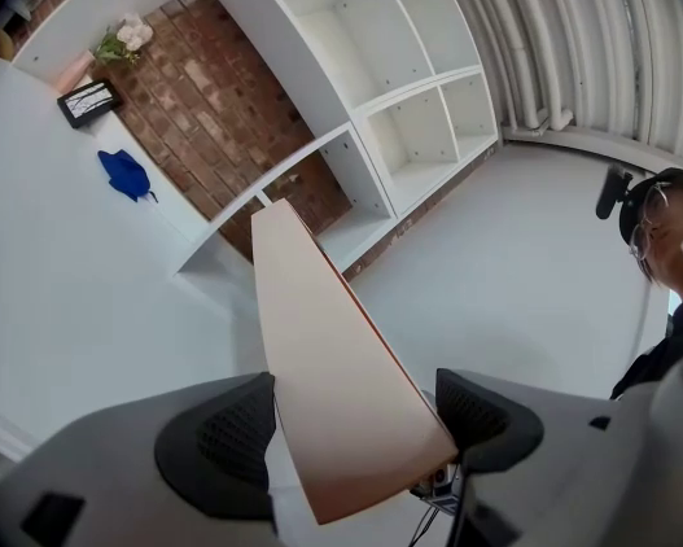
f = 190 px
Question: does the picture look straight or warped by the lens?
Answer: it's clearly warped, with straight edges bending like in a fisheye shot.

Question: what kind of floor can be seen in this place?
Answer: the floor looks like reddish-brown brick.

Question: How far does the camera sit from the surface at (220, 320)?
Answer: about 39.8 cm

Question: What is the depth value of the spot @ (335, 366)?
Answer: about 7.9 cm

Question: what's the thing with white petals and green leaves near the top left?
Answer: it looks like a bunch of white flowers with some greenery.

